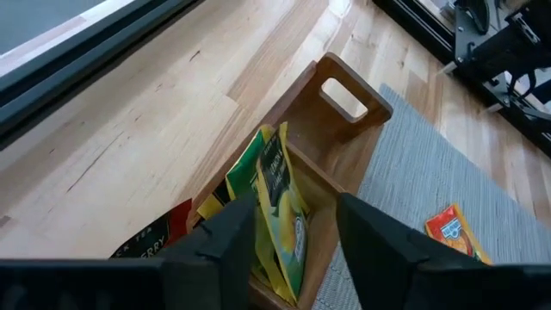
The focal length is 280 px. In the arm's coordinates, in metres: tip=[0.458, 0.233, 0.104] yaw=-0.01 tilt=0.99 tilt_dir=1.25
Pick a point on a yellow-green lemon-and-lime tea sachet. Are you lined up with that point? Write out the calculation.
Yellow-green lemon-and-lime tea sachet: pixel (280, 202)
Where the gripper would land if lowered straight down: (272, 228)
Error right in the image: about 0.005 m
Error up in the image: about 0.014 m
Image right, in the arm's axes = (cos(yaw), sin(yaw)) = (cos(-0.01), sin(-0.01)) = (1.000, -0.010)
Image up, in the arm's axes = (-sin(yaw), cos(yaw)) = (0.010, 1.000)
Move = error right * image right + error up * image up = 0.005 * (1.000, -0.010) + 0.014 * (0.010, 1.000) = (0.005, 0.014) m
Target = tip + move = (0.458, 0.233) + (0.005, 0.014) = (0.463, 0.247) m
Length of the move = sqrt(0.005^2 + 0.014^2) = 0.015 m
Lined up (within 0.02 m)? 0.015 < 0.02, so yes
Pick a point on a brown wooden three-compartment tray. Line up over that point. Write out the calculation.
Brown wooden three-compartment tray: pixel (345, 151)
Where the gripper would land if lowered straight down: (272, 228)
Error right in the image: about 0.077 m
Error up in the image: about 0.084 m
Image right, in the arm's axes = (cos(yaw), sin(yaw)) = (cos(-0.01), sin(-0.01)) = (1.000, -0.010)
Image up, in the arm's axes = (-sin(yaw), cos(yaw)) = (0.010, 1.000)
Move = error right * image right + error up * image up = 0.077 * (1.000, -0.010) + 0.084 * (0.010, 1.000) = (0.078, 0.083) m
Target = tip + move = (0.458, 0.233) + (0.078, 0.083) = (0.536, 0.316) m
Length of the move = sqrt(0.078^2 + 0.083^2) = 0.114 m
Lined up already (within 0.02 m)? 0.114 >= 0.02, so no
